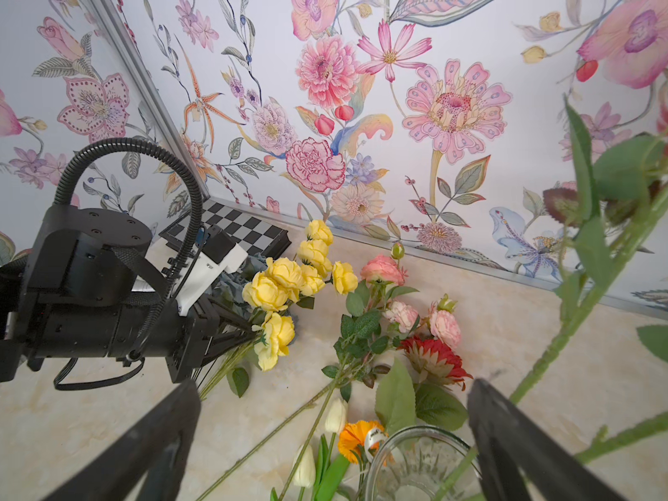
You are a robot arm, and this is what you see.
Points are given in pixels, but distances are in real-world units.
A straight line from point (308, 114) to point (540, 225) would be 462 mm long.
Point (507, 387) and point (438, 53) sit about 471 mm from each other.
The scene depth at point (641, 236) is 131 mm.
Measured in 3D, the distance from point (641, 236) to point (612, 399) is 429 mm.
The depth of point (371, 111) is 484 mm.
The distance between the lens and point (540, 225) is 488 mm.
